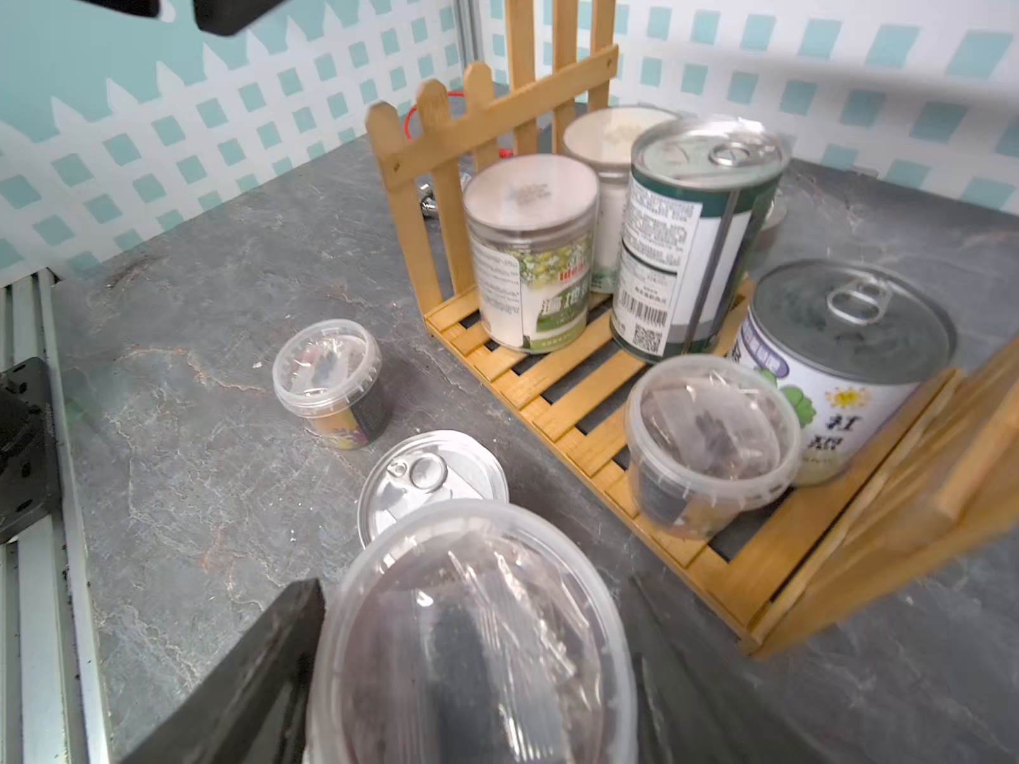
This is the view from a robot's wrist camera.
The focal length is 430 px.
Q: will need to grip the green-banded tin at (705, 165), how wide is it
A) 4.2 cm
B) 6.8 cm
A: B) 6.8 cm
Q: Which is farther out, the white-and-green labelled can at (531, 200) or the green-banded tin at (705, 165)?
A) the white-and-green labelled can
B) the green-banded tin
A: A) the white-and-green labelled can
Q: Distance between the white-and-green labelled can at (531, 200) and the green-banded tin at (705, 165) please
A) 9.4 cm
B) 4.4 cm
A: A) 9.4 cm
